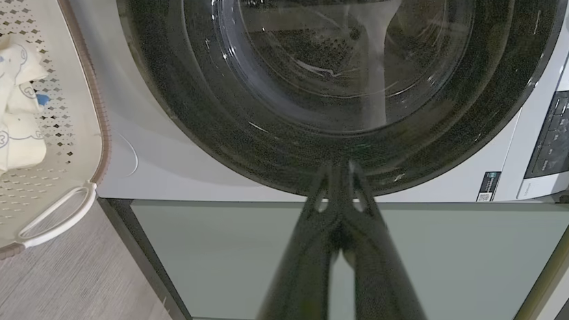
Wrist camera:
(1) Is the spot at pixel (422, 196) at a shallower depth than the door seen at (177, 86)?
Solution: No.
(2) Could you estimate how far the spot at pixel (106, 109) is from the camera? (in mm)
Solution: About 534 millimeters.
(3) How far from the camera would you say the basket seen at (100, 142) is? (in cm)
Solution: About 48.7 centimeters.
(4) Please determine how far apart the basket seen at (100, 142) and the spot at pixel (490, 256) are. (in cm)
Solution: About 65.6 centimeters.
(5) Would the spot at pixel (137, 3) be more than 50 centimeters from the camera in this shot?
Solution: No.
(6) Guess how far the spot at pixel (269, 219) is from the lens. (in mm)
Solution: About 637 millimeters.
